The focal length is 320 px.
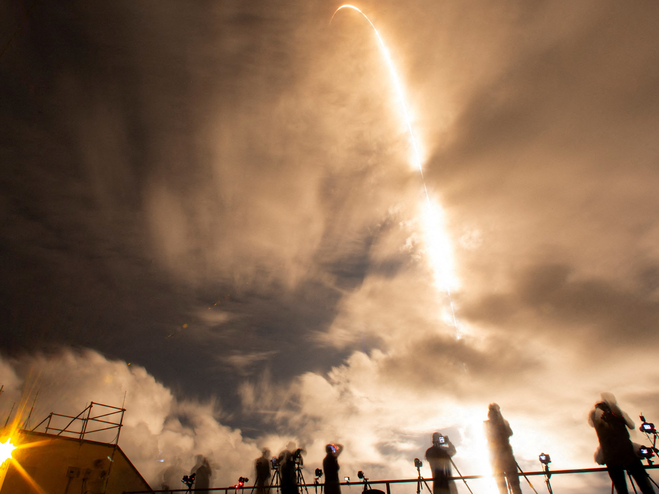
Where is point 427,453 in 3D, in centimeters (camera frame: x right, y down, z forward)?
(231, 477, 730)

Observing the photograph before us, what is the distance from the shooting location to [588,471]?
5334 mm

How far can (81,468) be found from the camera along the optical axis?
1282 centimetres

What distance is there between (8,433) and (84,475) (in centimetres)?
330

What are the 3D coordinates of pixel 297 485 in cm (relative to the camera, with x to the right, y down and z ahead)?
(-77, 606, 807)

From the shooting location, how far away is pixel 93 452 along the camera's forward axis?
13512 mm

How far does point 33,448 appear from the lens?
11.5 m

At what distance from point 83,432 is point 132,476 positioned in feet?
12.5

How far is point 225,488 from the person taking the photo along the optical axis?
9230 mm

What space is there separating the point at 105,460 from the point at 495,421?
15979mm

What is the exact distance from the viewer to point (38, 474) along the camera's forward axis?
1131 cm

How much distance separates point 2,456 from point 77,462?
8.29 feet

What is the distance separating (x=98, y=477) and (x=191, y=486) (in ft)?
14.8

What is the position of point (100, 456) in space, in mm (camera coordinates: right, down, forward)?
(-9691, 8939, 13767)

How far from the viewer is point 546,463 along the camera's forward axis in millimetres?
7327

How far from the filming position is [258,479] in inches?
459

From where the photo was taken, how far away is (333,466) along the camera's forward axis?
319 inches
